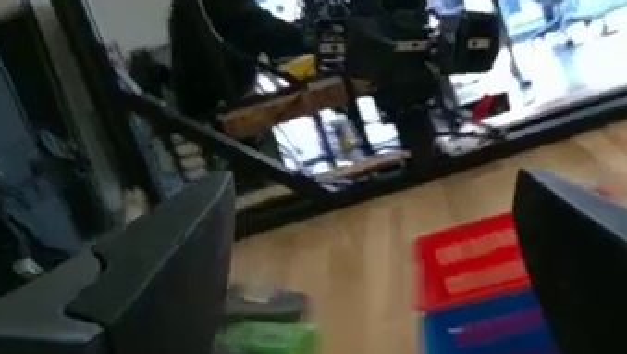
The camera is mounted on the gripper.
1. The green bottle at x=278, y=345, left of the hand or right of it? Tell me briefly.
Easy: left.
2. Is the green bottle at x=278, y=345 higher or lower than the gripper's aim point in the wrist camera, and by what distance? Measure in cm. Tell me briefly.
Should be 28.9 cm down.
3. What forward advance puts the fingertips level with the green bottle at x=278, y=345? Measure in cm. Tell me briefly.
27.9 cm in the pointing direction.
